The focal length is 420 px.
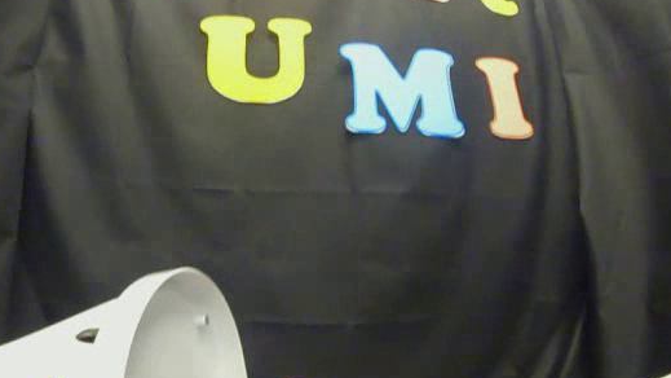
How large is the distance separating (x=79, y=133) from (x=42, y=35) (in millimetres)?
430

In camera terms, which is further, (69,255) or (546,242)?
(546,242)

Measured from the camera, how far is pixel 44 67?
0.958 meters

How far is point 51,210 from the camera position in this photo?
86.9 centimetres

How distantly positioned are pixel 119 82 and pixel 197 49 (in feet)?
0.813

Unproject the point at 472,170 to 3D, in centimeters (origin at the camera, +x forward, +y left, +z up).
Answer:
(116.5, -39.6, 6.4)

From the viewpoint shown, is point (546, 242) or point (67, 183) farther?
point (546, 242)

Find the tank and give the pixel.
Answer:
(3, 374)

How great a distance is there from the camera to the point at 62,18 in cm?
100.9

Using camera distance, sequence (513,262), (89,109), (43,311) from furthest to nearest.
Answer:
1. (513,262)
2. (89,109)
3. (43,311)

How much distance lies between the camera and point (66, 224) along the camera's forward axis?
0.872 m

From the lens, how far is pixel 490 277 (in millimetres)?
1117

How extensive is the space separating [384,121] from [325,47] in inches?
11.86

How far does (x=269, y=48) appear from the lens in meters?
1.160

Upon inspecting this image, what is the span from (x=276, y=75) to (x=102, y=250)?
2.333ft

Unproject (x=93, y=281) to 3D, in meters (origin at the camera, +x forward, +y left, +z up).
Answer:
(0.869, 0.566, -0.257)

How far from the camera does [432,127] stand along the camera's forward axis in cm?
117.2

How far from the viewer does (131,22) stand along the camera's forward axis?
3.536 feet
